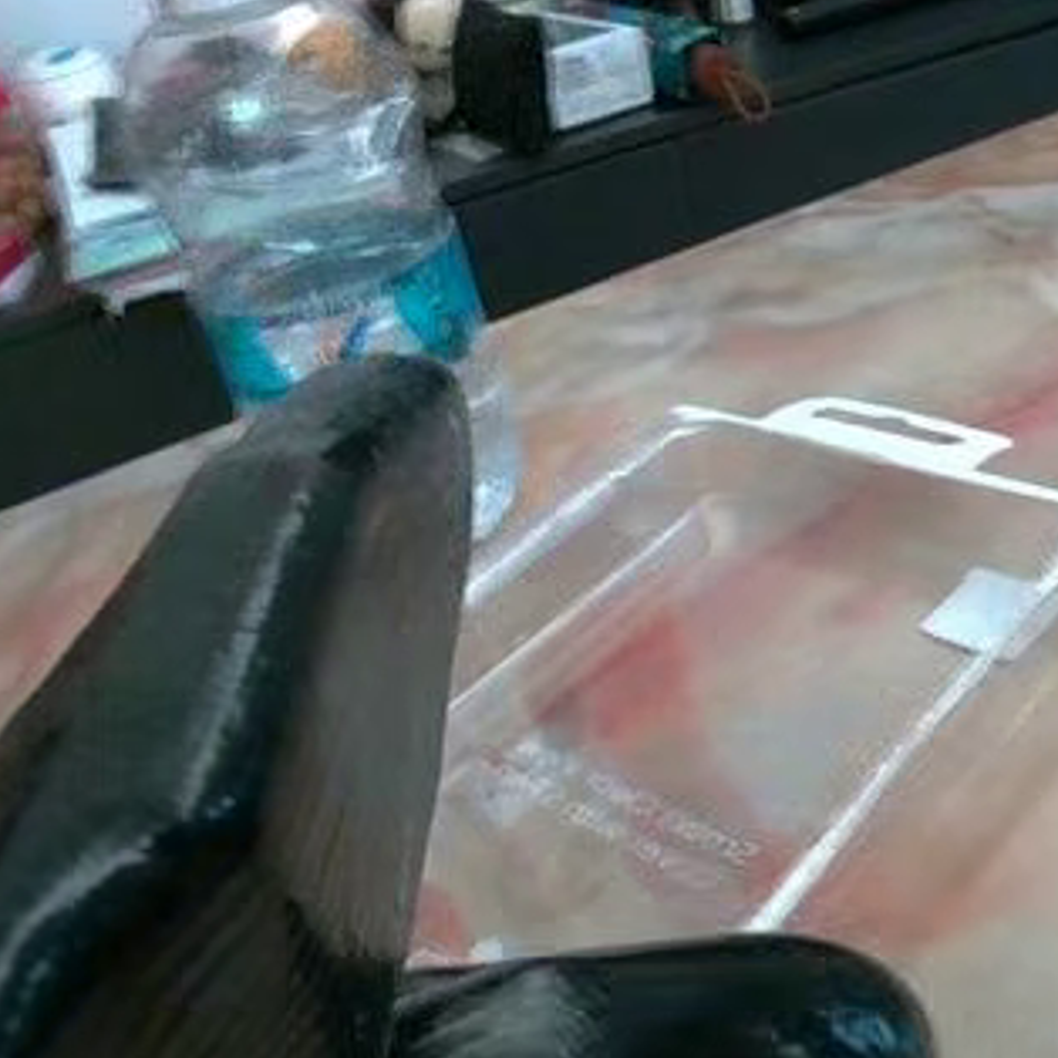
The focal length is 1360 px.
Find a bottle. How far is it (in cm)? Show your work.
Pixel: (271, 136)
Opposite edges: (185, 241), (430, 166)
Apparent size = sqrt((430 - 185)^2 + (241 - 166)^2) = 256 px
Physical size: about 4.6 cm
Distance from the camera = focal length * physical size / apparent size = 1360 * 4.6 / 256 = 24.4 cm
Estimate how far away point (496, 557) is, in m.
0.279
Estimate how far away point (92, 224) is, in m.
0.883
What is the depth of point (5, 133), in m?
1.034
